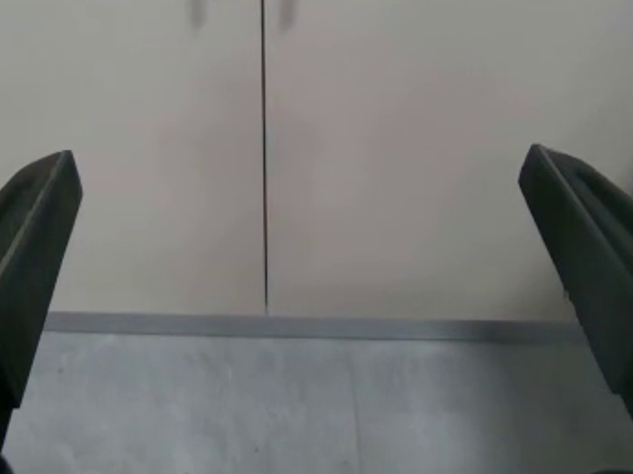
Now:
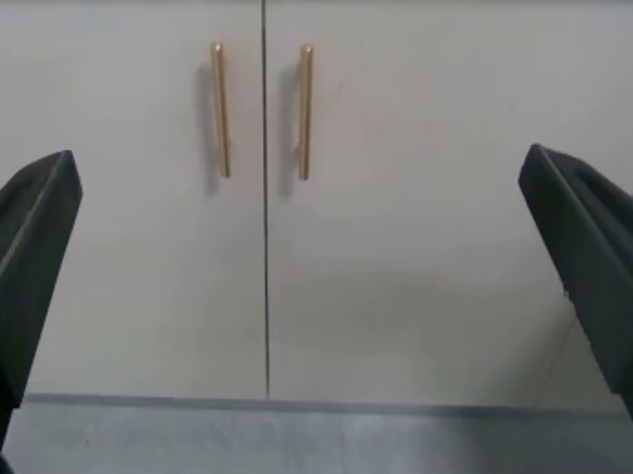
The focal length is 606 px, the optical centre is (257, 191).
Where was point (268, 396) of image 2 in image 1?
[266, 311]
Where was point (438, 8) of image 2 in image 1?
out of view
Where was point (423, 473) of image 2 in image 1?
[446, 406]
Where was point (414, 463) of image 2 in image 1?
[435, 393]
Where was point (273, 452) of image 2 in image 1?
[272, 382]
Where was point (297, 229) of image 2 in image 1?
[301, 75]
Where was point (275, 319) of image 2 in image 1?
[274, 205]
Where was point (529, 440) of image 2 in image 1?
[562, 366]
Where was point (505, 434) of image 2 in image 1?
[535, 361]
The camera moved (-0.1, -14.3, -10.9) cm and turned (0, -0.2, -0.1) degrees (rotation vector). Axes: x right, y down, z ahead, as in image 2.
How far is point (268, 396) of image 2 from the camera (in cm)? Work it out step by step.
Same point in image 1: (266, 311)
Lens distortion: small
Corrected for the turn = (266, 311) rotated by (0, 0.2, 0.1) degrees = (268, 311)
Shift in y = 311 - 396 = -85 px
Pixels from centre = 311 - 191 = 120 px
Depth = (focal length * move down - pixels from centre * move ahead) / shift = (606 * (-14.3) - 120 * (-10.9)) / (-85) = (-8665.8 - (-1308)) / (-85) = -7357.8 / (-85) = 86.6 cm
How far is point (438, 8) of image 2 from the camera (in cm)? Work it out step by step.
Same point in image 1: out of view, so can't triangulate
Estimated depth ≈ 48.1 cm
